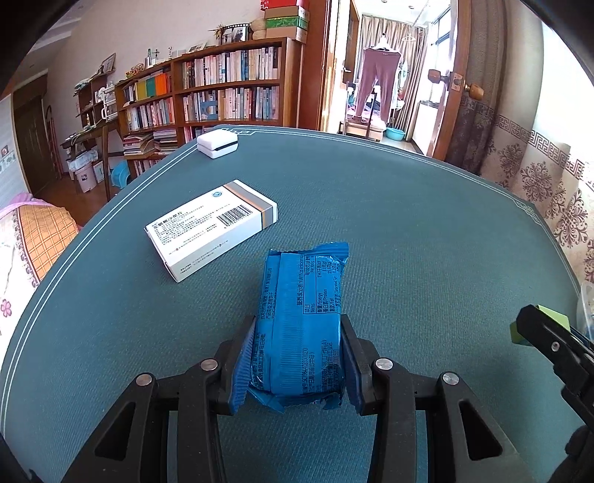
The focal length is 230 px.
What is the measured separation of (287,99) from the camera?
1016 mm

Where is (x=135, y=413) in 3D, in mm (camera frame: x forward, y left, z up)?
(46, 51, -48)

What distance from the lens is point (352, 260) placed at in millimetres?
177

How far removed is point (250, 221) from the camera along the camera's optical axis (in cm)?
17.6

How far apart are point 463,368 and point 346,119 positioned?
131.77 inches

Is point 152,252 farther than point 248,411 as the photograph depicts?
Yes

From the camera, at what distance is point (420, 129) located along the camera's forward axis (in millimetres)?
2999

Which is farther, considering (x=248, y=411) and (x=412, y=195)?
(x=412, y=195)

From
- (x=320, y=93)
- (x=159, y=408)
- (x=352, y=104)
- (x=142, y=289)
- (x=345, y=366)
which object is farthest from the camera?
(x=352, y=104)

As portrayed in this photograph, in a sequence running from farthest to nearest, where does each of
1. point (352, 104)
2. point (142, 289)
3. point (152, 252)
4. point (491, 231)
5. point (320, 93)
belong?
point (352, 104)
point (320, 93)
point (491, 231)
point (152, 252)
point (142, 289)

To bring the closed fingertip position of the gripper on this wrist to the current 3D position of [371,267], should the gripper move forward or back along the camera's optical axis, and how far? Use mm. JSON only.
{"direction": "forward", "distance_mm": 43}

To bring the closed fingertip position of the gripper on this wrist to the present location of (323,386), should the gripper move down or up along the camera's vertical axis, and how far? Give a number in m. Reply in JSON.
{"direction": "down", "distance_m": 0.020}

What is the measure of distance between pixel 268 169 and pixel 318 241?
143 mm

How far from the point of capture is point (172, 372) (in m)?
0.111

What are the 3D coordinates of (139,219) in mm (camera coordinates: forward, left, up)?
(205, 176, 47)

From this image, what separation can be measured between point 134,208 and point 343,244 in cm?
24.3

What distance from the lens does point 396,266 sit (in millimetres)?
175

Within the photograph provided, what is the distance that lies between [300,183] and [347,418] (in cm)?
23.3

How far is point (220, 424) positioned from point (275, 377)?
0.157ft

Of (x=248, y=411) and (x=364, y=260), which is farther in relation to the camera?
(x=364, y=260)

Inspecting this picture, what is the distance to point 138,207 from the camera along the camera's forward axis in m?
0.220

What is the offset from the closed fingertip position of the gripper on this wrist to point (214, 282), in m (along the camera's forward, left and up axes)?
(0.026, 0.061, 0.019)

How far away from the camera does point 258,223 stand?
185 millimetres

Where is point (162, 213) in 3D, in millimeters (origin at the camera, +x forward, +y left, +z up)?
(211, 146, 52)

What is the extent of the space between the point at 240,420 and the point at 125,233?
0.211 m

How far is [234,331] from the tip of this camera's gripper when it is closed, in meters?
0.041

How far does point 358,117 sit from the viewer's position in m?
2.575
